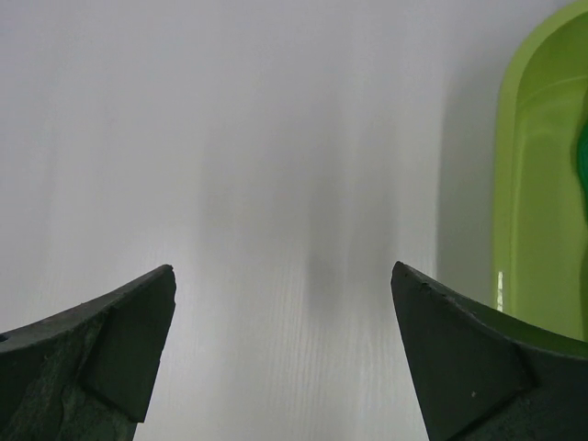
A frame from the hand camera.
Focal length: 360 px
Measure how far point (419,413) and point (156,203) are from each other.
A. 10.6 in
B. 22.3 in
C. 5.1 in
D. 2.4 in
A
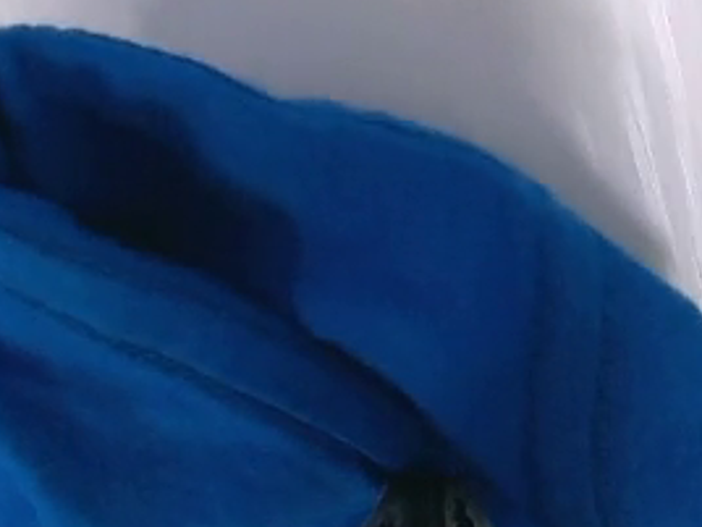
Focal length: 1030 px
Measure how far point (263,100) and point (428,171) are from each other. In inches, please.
0.8 in.
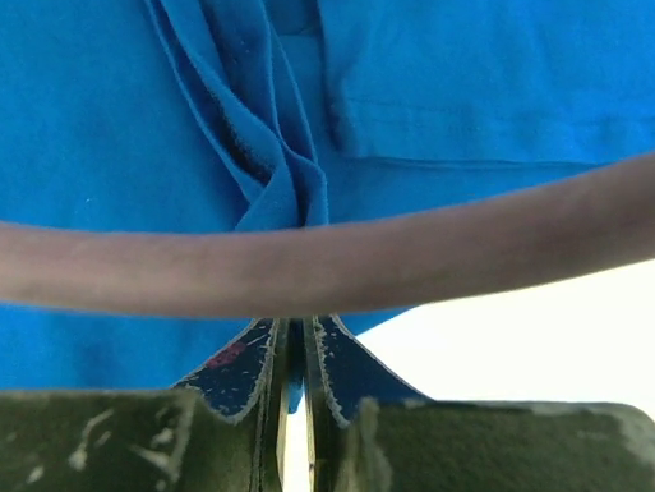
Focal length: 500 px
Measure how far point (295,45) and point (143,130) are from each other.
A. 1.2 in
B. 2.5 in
B
